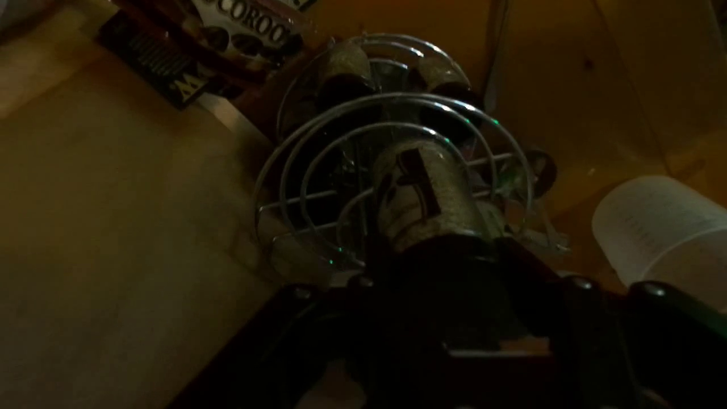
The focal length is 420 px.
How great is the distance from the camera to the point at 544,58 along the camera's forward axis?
1.247 ft

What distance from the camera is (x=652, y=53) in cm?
38.4

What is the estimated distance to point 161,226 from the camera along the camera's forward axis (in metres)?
0.24

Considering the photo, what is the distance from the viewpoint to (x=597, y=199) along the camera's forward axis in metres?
0.47

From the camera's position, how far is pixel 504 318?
0.458ft

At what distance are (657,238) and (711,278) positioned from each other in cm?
5.1

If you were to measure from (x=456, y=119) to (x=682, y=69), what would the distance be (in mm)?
282

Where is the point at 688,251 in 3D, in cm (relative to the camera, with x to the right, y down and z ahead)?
(28.0, 3.9, 36.3)

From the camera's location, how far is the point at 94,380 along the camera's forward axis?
169mm

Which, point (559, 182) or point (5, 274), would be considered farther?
point (559, 182)

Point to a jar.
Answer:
(423, 192)

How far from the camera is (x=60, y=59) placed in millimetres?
243

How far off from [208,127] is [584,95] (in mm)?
345

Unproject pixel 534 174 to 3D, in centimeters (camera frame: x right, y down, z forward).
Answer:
(17.3, -3.3, 42.7)

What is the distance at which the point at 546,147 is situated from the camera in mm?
430

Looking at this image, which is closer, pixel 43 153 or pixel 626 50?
pixel 43 153

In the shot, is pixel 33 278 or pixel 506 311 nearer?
pixel 506 311
